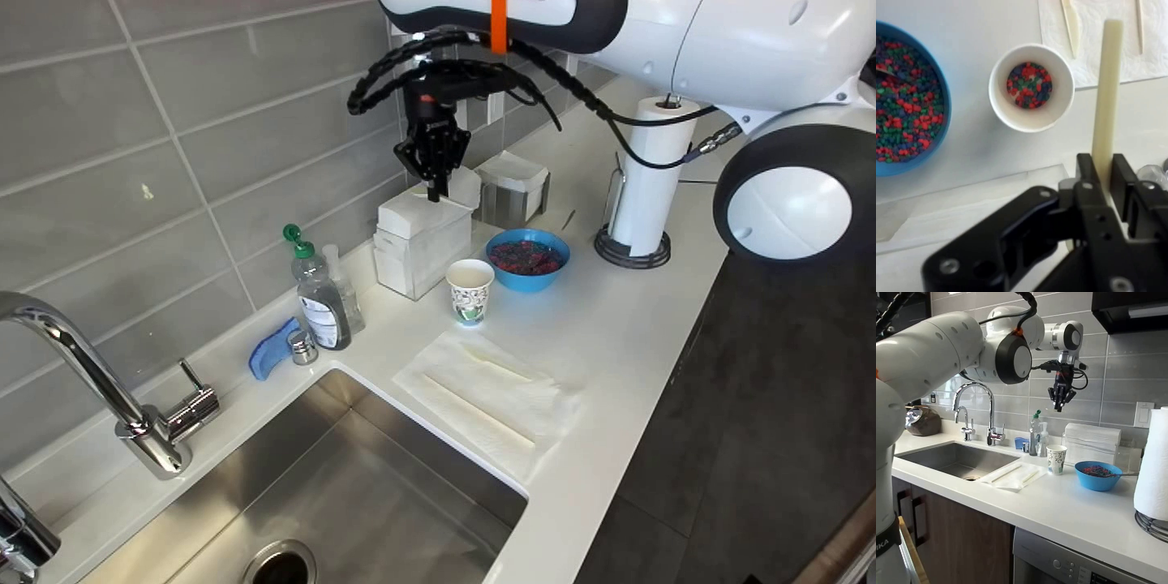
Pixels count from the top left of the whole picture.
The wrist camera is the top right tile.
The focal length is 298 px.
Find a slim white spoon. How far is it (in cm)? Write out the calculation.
Pixel: (1108, 89)
Opposite edges: (1096, 108), (1116, 110)
Size in the image = sqrt((1116 - 1096)^2 + (110 - 108)^2) = 20 px
Real size: about 1.0 cm
Depth = focal length * real size / size in the image = 298 * 1.0 / 20 = 14.9 cm
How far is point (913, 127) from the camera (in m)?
0.374
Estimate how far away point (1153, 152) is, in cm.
45.8
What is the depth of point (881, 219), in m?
0.440
